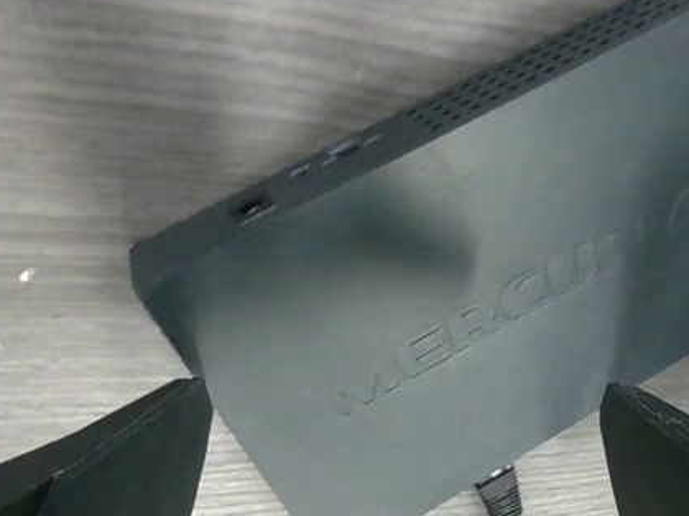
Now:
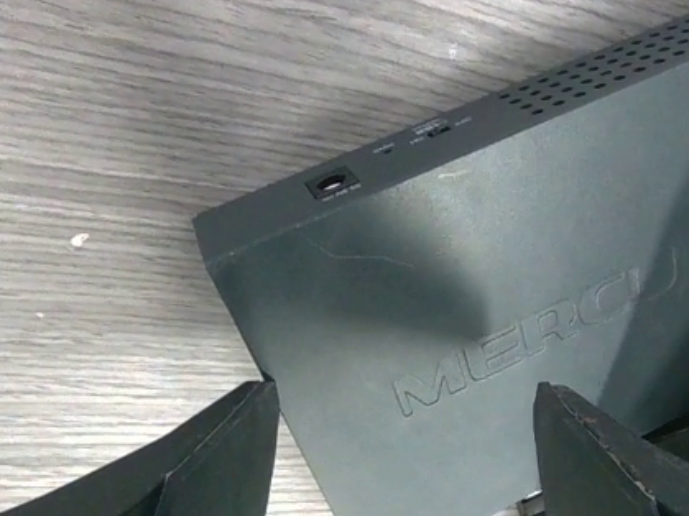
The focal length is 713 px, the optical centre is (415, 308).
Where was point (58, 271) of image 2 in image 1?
[11, 306]
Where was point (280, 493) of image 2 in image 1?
[243, 495]
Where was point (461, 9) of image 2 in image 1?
[363, 36]
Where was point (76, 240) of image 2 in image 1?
[23, 276]
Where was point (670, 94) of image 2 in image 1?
[561, 100]
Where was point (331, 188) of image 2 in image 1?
[251, 211]
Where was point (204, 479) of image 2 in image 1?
on the gripper
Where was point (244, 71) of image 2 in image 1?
[163, 111]
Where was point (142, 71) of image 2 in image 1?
[67, 119]
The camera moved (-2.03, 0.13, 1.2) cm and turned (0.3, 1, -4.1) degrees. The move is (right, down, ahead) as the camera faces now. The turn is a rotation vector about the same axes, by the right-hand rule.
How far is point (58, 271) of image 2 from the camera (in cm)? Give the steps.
Match in image 1: (11, 306)
Lens distortion: small
With the camera's turn undone = (11, 306) rotated by (-0.3, -1, 4.1) degrees = (-4, 280)
Parallax in x = -4 - 58 = -62 px
Pixels from centre = -4 - 415 = -419 px
Depth = (focal length * move right - pixels from centre * move ahead) / parallax = (713 * (-2.03) - (-419) * 1.2) / (-62) = (-1447.39 - (-502.8)) / (-62) = -944.59 / (-62) = 15.2 cm
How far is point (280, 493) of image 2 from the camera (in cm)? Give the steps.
Match in image 1: (243, 495)
Lens distortion: small
With the camera's turn undone = (243, 495) rotated by (-0.3, -1, 4.1) degrees = (216, 487)
Parallax in x = 216 - 280 = -64 px
Pixels from centre = 216 - 415 = -199 px
Depth = (focal length * move right - pixels from centre * move ahead) / parallax = (713 * (-2.03) - (-199) * 1.2) / (-64) = (-1447.39 - (-238.8)) / (-64) = -1208.59 / (-64) = 18.9 cm
